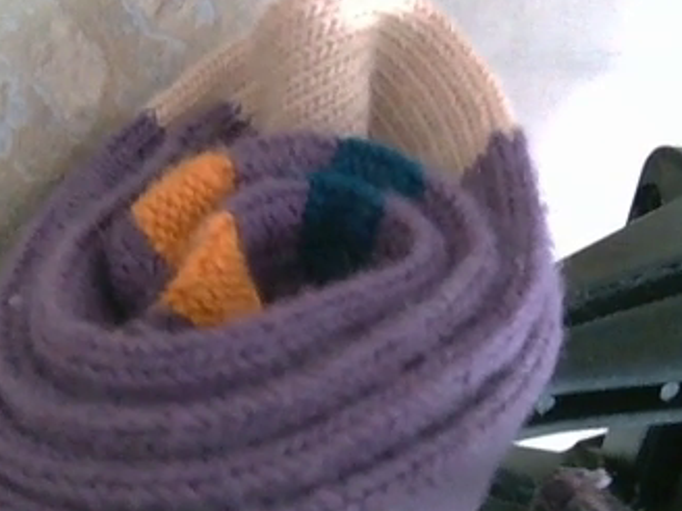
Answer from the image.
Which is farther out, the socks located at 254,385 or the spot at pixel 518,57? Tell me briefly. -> Probably the spot at pixel 518,57.
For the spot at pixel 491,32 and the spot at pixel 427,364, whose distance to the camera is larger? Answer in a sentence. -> That's the spot at pixel 491,32.
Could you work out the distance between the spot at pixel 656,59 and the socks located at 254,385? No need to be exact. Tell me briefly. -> Best guess: 0.28 m.
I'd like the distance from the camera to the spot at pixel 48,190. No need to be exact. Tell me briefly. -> Estimated at 0.09 m.
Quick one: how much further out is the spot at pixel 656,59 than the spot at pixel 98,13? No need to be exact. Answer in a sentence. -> That's about 0.21 m.
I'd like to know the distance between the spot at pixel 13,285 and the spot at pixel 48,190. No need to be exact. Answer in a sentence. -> My estimate is 0.02 m.
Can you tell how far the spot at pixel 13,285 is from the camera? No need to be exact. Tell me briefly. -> Maybe 0.08 m.
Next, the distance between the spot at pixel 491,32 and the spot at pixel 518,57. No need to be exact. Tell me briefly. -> Best guess: 0.02 m.
